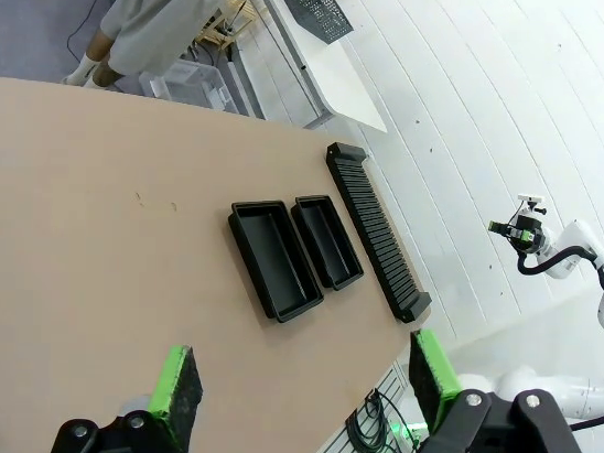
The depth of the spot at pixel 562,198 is 162.2 cm.
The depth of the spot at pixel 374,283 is 90.6 cm.
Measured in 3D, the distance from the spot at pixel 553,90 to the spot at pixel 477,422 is 203.1 cm.
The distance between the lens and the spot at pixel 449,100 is 187.9 cm.
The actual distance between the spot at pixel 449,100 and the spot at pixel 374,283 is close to 137.4 cm.
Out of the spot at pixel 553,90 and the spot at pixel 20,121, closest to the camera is the spot at pixel 20,121.
